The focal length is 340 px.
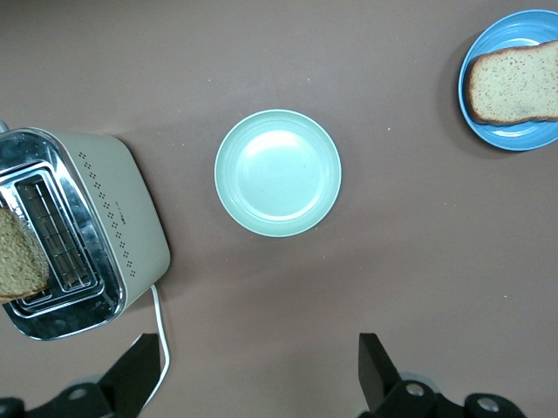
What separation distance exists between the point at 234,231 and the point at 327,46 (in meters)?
0.328

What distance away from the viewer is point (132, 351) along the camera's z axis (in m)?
0.131

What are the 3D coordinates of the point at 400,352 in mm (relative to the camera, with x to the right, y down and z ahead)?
(212, 250, 601)

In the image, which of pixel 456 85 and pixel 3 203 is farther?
pixel 456 85

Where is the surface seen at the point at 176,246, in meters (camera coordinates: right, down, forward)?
(-0.180, 0.057, 0.576)

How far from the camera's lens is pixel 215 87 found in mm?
531

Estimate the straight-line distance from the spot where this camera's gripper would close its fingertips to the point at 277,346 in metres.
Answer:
0.474

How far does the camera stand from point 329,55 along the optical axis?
519 mm

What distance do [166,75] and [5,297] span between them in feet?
1.216

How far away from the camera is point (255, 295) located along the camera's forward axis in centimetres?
58.9

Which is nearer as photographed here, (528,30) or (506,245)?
(528,30)

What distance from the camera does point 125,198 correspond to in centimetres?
46.7

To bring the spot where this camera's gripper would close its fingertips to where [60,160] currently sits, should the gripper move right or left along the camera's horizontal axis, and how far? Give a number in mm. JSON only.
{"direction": "left", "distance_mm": 238}

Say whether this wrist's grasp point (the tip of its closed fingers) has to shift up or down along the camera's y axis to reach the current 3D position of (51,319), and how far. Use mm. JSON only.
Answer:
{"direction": "down", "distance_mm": 67}

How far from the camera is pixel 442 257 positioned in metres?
0.569

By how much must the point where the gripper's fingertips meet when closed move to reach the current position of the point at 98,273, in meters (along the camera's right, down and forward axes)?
(-0.207, 0.009, 0.233)

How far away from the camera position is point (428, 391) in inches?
4.01

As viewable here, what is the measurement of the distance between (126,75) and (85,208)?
259 millimetres

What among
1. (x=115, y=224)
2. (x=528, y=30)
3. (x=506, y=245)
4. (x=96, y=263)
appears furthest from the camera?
(x=506, y=245)

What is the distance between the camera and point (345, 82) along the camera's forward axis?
52.5cm

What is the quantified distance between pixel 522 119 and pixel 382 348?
0.532 meters

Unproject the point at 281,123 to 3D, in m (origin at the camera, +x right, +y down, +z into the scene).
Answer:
(-0.001, -0.139, 0.524)

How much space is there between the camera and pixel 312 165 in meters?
0.540

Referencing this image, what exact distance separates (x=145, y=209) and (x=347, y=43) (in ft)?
1.318

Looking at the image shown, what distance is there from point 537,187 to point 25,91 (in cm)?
84.3

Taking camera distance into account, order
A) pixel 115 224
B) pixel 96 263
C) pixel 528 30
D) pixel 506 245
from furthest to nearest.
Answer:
pixel 506 245, pixel 528 30, pixel 115 224, pixel 96 263
